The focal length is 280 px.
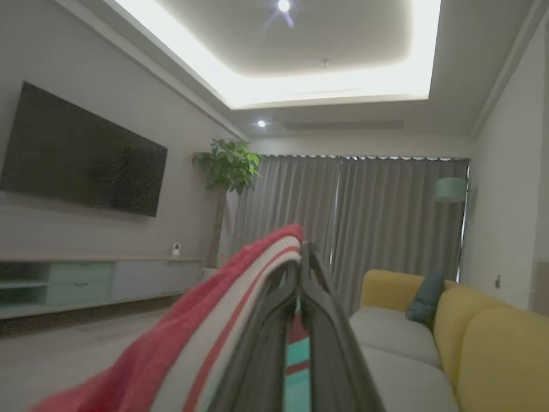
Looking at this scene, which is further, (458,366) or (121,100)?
(121,100)

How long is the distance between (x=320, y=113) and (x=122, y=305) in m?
3.009

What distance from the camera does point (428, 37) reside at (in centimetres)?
210.7

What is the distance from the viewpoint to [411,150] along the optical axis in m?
3.528

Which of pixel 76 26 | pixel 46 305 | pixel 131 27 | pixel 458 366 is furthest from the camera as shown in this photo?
pixel 131 27

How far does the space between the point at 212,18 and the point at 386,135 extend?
2.425 metres

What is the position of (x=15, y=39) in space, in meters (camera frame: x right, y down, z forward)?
(-1.631, -1.046, 1.880)

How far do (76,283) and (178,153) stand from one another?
1.658 metres

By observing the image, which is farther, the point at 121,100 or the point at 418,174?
the point at 418,174

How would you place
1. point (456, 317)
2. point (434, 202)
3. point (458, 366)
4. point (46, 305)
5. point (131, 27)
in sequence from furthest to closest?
point (434, 202), point (131, 27), point (46, 305), point (456, 317), point (458, 366)

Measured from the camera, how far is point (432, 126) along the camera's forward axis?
3.345 m

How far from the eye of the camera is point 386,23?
2081mm

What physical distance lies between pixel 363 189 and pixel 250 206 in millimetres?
1636

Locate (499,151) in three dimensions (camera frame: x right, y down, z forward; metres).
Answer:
(1.803, -0.444, 2.140)

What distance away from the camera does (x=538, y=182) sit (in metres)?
1.348

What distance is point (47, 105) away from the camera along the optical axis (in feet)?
6.655

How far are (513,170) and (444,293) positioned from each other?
3.097 ft

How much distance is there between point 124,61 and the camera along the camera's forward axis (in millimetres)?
2582

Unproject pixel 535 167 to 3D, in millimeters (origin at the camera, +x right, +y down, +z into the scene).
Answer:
(1418, -213, 1418)

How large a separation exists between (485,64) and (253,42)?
195.1 cm

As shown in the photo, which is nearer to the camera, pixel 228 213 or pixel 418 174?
pixel 418 174

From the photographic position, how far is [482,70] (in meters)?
2.295

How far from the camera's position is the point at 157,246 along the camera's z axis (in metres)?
2.988
